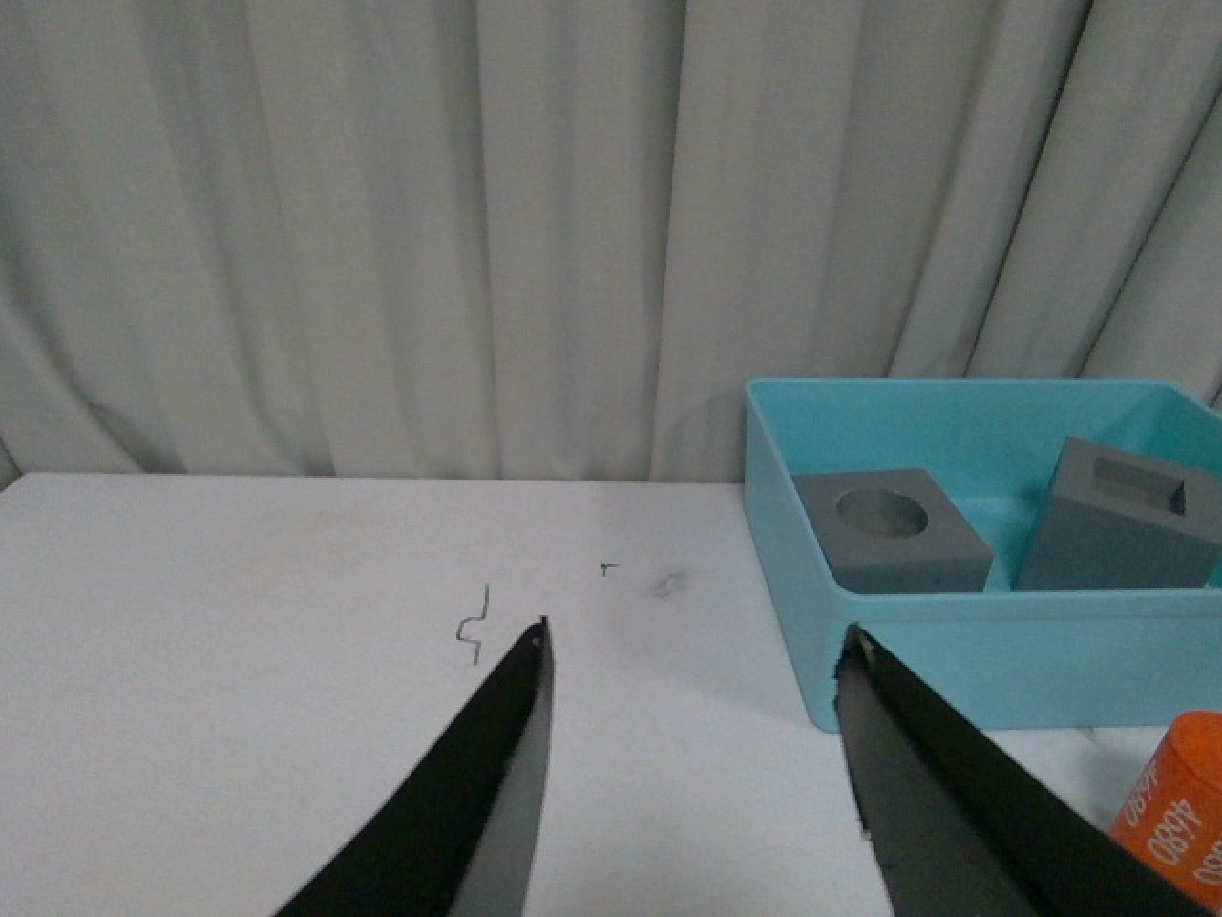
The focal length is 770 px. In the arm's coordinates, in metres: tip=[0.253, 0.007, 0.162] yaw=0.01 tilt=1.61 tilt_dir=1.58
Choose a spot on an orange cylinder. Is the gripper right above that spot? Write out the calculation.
Orange cylinder: pixel (1180, 810)
Going straight down, the gripper lands: below the picture
Gap right in the picture ≈ 0.224 m
Gap up in the picture ≈ 0.122 m
Picture right, in the arm's axes = (cos(yaw), sin(yaw)) = (cos(0.01), sin(0.01)) = (1.000, 0.010)
Picture up, in the arm's axes = (-sin(yaw), cos(yaw)) = (-0.010, 1.000)
Move = gap right · picture right + gap up · picture up = 0.224 · (1.000, 0.010) + 0.122 · (-0.010, 1.000) = (0.223, 0.124) m
New position = tip + move = (0.253, 0.007) + (0.223, 0.124) = (0.476, 0.131) m
Distance to move = √(0.223² + 0.124²) = 0.255 m
Lined up (within 0.02 m)? 0.255 ≥ 0.02, so no
